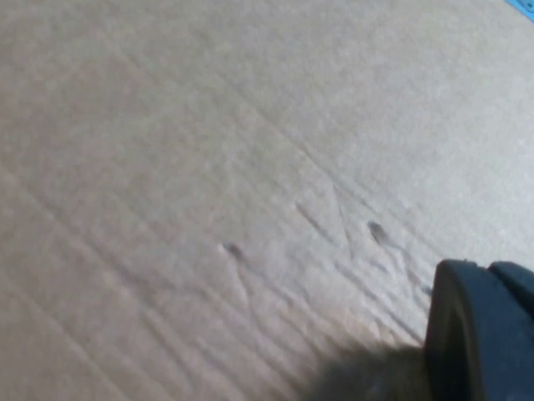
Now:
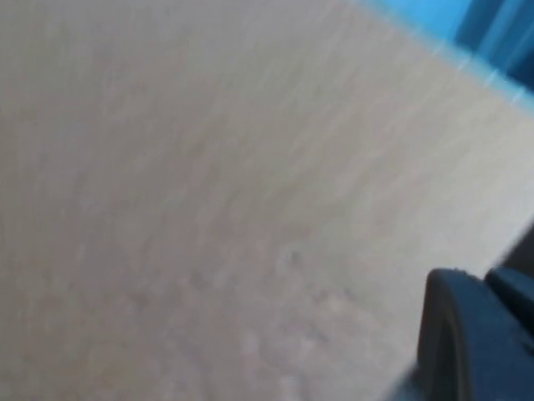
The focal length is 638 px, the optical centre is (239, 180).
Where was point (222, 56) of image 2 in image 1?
out of view
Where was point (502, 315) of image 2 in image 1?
on the gripper
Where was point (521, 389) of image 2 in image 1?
on the gripper
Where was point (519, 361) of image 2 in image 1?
on the gripper
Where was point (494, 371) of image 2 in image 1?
on the gripper
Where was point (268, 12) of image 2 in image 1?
out of view
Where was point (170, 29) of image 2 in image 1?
out of view
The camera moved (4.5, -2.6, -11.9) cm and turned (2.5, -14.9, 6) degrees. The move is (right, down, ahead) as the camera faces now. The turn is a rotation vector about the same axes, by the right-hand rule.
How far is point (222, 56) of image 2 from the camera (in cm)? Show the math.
Match in image 1: out of view, so can't triangulate
Depth by eye ~ 33.9 cm
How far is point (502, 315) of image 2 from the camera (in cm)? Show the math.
Match in image 1: it moves with the camera, so can't triangulate
Depth by eye ~ 9.7 cm
